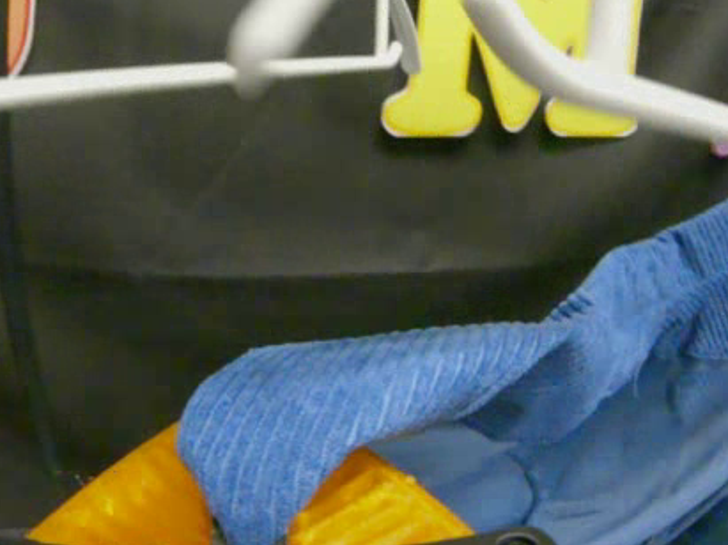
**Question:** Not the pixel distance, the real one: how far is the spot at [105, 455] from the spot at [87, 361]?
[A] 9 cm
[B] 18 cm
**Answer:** [B] 18 cm

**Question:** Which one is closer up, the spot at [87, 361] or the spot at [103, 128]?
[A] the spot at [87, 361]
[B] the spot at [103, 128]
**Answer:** [B] the spot at [103, 128]

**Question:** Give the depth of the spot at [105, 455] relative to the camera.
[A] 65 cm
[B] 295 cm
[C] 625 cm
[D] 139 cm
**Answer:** [A] 65 cm

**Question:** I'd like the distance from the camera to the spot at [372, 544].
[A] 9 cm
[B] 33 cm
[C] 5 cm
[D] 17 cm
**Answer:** [A] 9 cm

